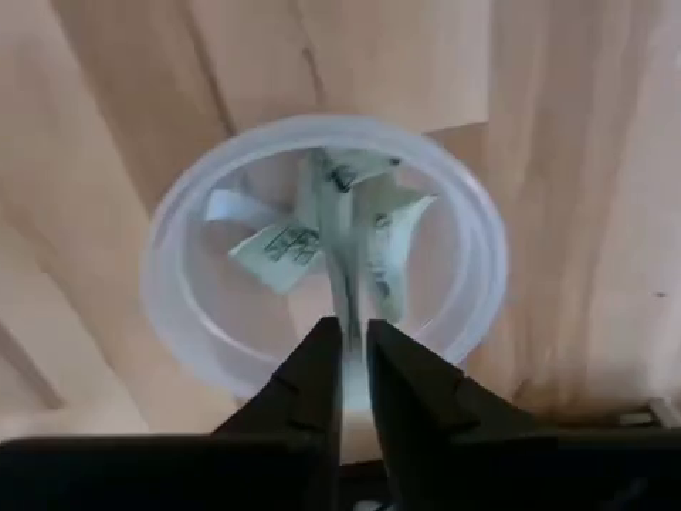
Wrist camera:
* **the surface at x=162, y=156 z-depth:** 16 centimeters.
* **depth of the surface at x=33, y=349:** 21 centimeters.
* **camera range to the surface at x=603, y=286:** 21 centimeters.
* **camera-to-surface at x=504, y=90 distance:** 16 centimeters.
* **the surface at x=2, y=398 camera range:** 23 centimeters.
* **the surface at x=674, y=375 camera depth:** 25 centimeters.
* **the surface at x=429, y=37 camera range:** 14 centimeters.
